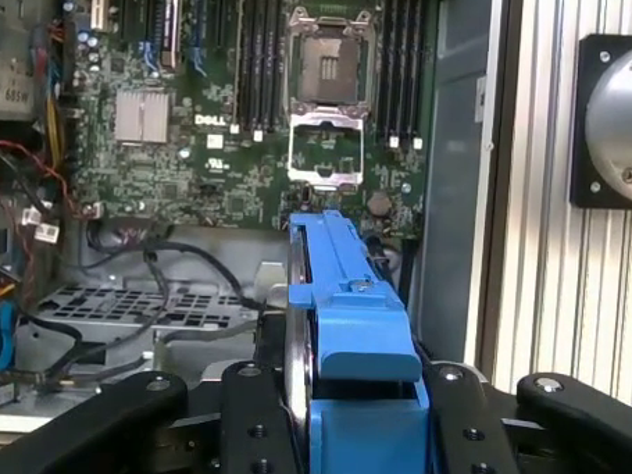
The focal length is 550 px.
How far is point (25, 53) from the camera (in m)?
0.426
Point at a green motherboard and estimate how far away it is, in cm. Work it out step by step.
Location: (253, 34)
Edge pixels: (68, 42), (434, 64)
Size in the image = √((434 - 68)² + (64 - 42)²) = 367 px
Actual size ≈ 31.7 cm
Distance from the camera = focal length × actual size / size in the image = 550 × 31.7 / 367 = 47.5 cm
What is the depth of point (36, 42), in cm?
42.3
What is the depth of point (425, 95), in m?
0.483
